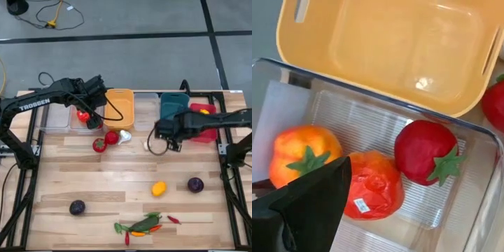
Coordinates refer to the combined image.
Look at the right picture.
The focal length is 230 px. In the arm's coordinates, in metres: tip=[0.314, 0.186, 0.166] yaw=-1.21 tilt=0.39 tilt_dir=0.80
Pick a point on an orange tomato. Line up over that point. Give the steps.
Orange tomato: at (301, 155)
Where the gripper would land: (438, 149)
Error right in the picture ≈ -0.137 m
Error up in the picture ≈ -0.007 m
Picture right, in the arm's axes = (cos(yaw), sin(yaw)) = (cos(-1.21), sin(-1.21)) = (0.353, -0.936)
Picture up, in the arm's axes = (-sin(yaw), cos(yaw)) = (0.936, 0.353)
Move = error right × picture right + error up × picture up = -0.137 × (0.353, -0.936) + (-0.007) × (0.936, 0.353) = (-0.055, 0.126) m
Goal = tip + move = (0.314, 0.186) + (-0.055, 0.126) = (0.259, 0.312) m
Distance to move = √((-0.055)² + 0.126²) = 0.137 m
Lined up before the move (within 0.02 m)? 0.137 ≥ 0.02, so no
